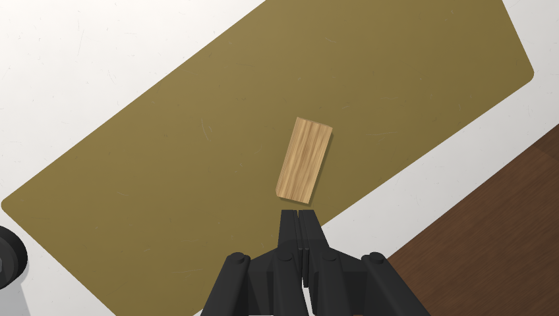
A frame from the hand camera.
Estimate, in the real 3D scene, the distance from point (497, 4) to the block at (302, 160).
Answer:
31.9 centimeters
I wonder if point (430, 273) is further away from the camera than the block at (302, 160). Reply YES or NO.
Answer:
YES
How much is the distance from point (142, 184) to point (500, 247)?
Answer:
159.3 centimeters
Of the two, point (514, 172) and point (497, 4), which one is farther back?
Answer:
point (514, 172)
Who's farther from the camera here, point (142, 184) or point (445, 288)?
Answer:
point (445, 288)
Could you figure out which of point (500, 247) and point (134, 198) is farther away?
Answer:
point (500, 247)
